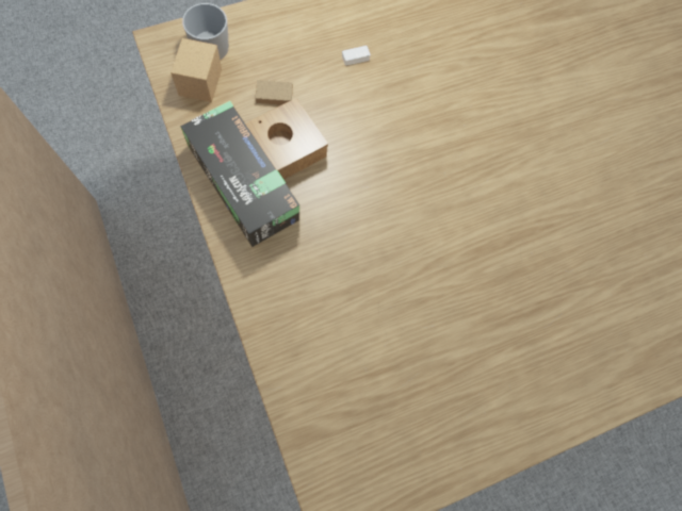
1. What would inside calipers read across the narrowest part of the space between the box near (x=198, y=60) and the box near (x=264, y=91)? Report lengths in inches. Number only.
3
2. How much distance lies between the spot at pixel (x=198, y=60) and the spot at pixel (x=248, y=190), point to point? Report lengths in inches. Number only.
11
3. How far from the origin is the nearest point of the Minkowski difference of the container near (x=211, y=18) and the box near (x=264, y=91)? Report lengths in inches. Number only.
4
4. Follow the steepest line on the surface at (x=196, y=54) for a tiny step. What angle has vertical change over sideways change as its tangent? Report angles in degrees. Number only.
0
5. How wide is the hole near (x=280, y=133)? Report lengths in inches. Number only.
2
